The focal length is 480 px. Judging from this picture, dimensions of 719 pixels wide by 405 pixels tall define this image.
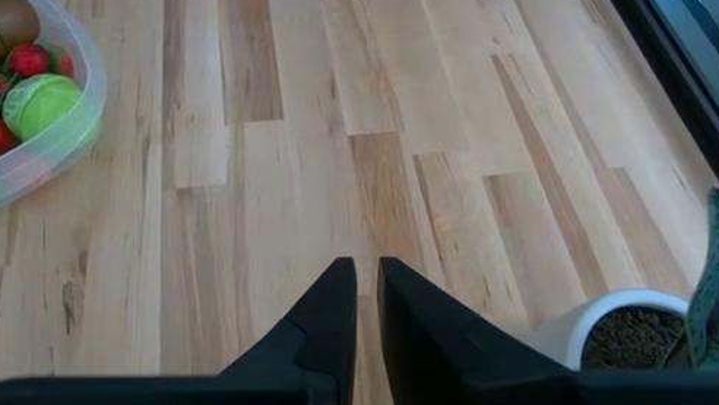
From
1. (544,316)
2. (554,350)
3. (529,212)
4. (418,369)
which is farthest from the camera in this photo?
(529,212)

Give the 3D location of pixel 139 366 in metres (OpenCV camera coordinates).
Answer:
(-0.123, 0.091, 0.256)

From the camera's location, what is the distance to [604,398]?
0.119 ft

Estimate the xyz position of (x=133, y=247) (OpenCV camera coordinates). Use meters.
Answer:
(-0.141, 0.028, 0.286)

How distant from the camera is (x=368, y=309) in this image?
0.292 m

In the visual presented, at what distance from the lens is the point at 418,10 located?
0.418 m

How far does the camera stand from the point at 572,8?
1.465 feet

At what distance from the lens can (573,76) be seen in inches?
15.92

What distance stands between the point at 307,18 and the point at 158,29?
0.123 m

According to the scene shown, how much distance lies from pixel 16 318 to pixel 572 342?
0.295 metres

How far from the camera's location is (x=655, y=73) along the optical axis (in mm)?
418

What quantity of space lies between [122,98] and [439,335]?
0.339m

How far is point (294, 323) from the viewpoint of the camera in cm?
7.1

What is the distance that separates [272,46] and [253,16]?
0.037 meters

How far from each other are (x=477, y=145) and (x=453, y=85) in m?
0.058

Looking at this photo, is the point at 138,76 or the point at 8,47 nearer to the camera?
the point at 8,47

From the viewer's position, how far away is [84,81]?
291mm

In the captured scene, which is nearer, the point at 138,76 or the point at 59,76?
the point at 59,76

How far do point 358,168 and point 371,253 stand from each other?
0.209 feet

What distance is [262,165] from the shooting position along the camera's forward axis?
0.326m

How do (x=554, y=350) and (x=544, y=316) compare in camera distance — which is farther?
(x=544, y=316)

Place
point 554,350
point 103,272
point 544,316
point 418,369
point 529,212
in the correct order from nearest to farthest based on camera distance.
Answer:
point 418,369 → point 554,350 → point 103,272 → point 544,316 → point 529,212

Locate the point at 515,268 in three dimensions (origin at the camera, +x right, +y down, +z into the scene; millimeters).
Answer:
(101, 43, 316)
